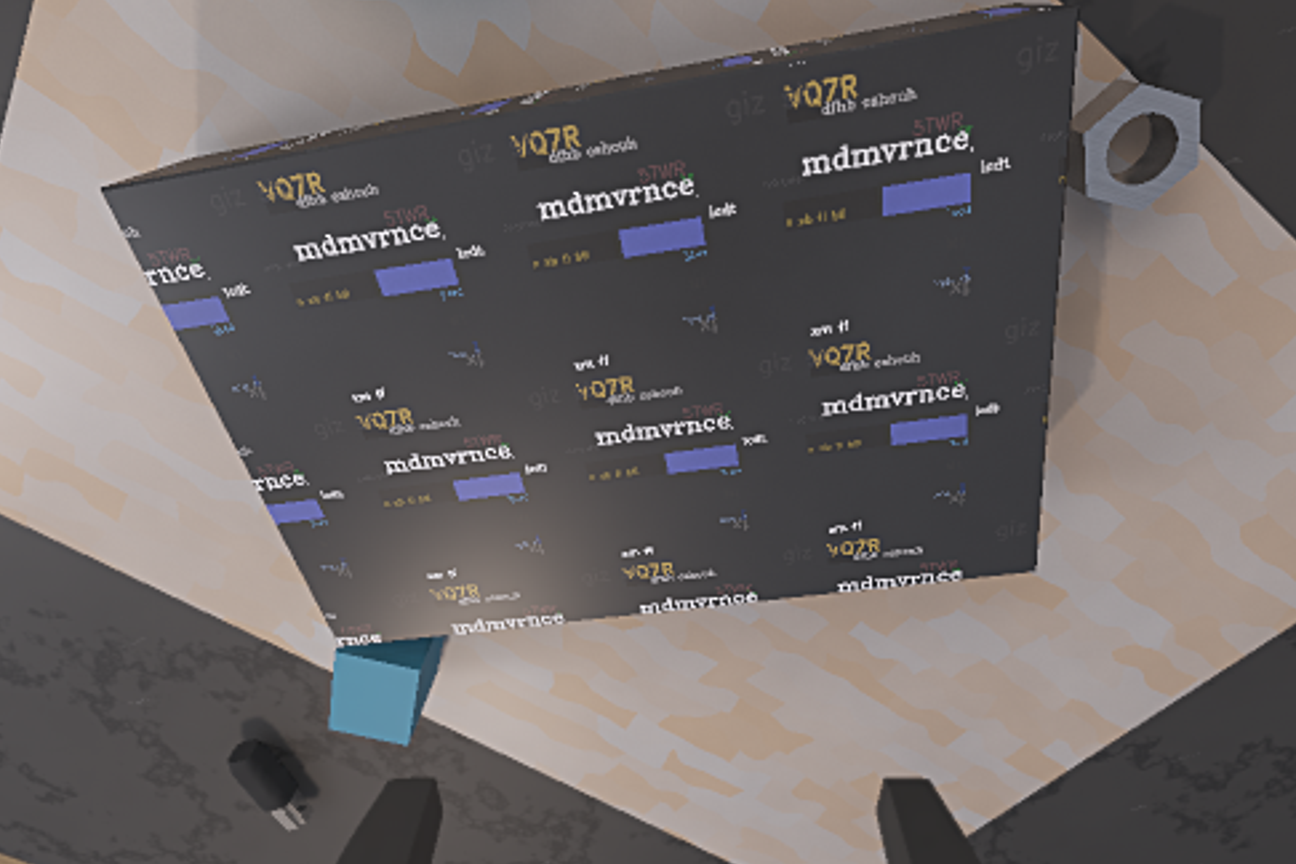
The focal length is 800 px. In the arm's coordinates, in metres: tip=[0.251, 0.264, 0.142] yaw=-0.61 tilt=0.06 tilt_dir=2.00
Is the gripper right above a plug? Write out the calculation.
Plug: at (270, 782)
Where the gripper would land: (682, 450)
Offset right in the image ≈ -0.167 m
Offset up in the image ≈ -0.180 m
Image right, in the arm's axes = (cos(yaw), sin(yaw)) = (cos(-0.61), sin(-0.61)) = (0.820, -0.573)
Image up, in the arm's axes = (-sin(yaw), cos(yaw)) = (0.573, 0.820)
Move = offset right × image right + offset up × image up = -0.167 × (0.820, -0.573) + (-0.180) × (0.573, 0.820) = (-0.240, -0.052) m
Target = tip + move = (0.251, 0.264) + (-0.240, -0.052) = (0.011, 0.212) m
Distance to move = √((-0.240)² + (-0.052)²) = 0.246 m
Lined up (within 0.02 m)? 0.246 ≥ 0.02, so no
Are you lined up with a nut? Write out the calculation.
Nut: at (1161, 150)
Where the gripper would land: (682, 450)
Offset right in the image ≈ 0.115 m
Offset up in the image ≈ 0.071 m
Image right, in the arm's axes = (cos(yaw), sin(yaw)) = (cos(-0.61), sin(-0.61)) = (0.820, -0.573)
Image up, in the arm's axes = (-sin(yaw), cos(yaw)) = (0.573, 0.820)
Move = offset right × image right + offset up × image up = 0.115 × (0.820, -0.573) + 0.071 × (0.573, 0.820) = (0.135, -0.008) m
Target = tip + move = (0.251, 0.264) + (0.135, -0.008) = (0.386, 0.256) m
Distance to move = √(0.135² + (-0.008)²) = 0.135 m
Lined up (within 0.02 m)? 0.135 ≥ 0.02, so no
